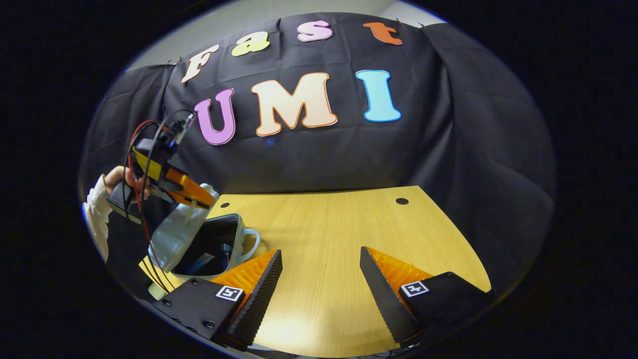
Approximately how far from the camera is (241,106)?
2.031 feet

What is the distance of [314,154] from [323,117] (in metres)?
0.192

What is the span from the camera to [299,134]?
0.673 meters

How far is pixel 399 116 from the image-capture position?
23.59 inches

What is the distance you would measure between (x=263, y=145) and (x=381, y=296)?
759mm

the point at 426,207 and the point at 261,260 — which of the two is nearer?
the point at 261,260

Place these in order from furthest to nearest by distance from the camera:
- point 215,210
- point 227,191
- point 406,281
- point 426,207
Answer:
point 227,191
point 215,210
point 426,207
point 406,281

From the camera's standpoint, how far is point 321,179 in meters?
0.763

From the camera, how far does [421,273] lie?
7.9 centimetres

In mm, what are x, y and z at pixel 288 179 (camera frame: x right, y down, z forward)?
(-155, -34, 776)

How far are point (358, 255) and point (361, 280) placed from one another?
0.094 metres

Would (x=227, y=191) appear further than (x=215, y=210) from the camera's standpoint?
Yes

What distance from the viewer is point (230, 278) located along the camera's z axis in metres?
0.081

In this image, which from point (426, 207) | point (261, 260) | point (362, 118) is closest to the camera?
point (261, 260)

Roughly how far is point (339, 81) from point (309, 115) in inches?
9.39

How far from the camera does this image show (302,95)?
60.3 centimetres

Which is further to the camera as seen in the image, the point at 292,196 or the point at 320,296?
the point at 292,196

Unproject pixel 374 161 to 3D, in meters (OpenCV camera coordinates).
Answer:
(0.254, -0.126, 0.701)

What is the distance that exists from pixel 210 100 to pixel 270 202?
733 mm

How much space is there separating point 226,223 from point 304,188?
0.423m

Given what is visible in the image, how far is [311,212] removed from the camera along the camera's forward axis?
0.635 metres

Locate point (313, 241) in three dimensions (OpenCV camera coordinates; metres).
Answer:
(-0.019, 0.199, 0.473)

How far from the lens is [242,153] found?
0.723 meters
